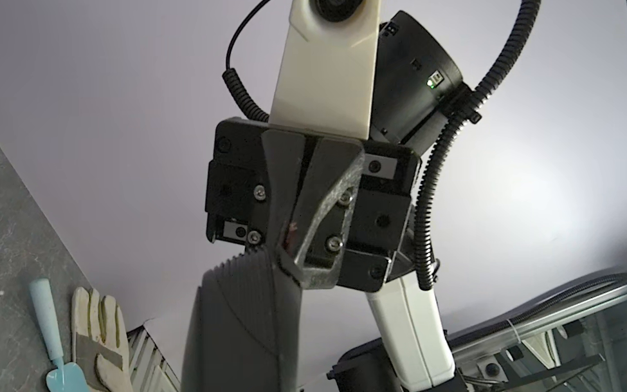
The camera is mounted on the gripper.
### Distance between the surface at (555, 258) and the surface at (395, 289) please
about 23.3 in

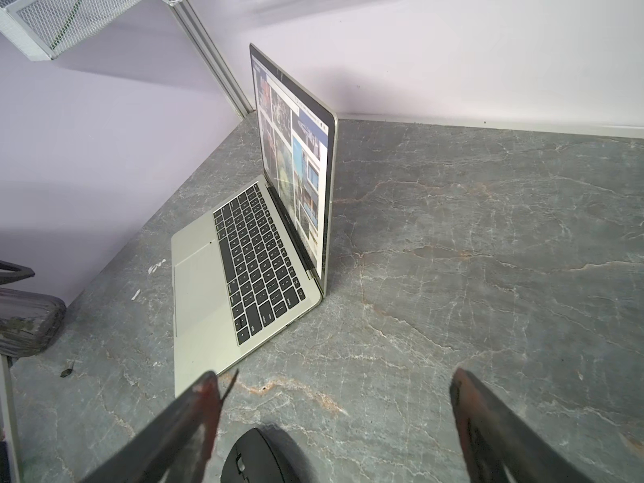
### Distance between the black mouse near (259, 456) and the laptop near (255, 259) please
about 9.3 in

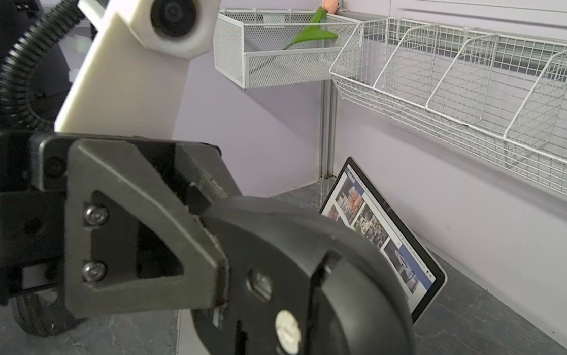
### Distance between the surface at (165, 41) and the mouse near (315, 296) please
about 4.2 in

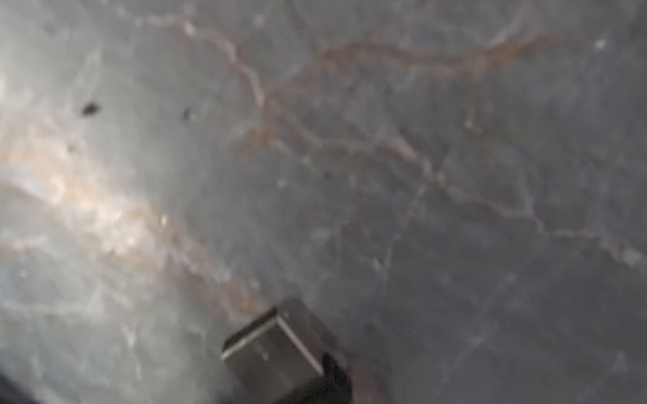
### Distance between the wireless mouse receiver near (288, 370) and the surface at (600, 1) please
about 2.7 in

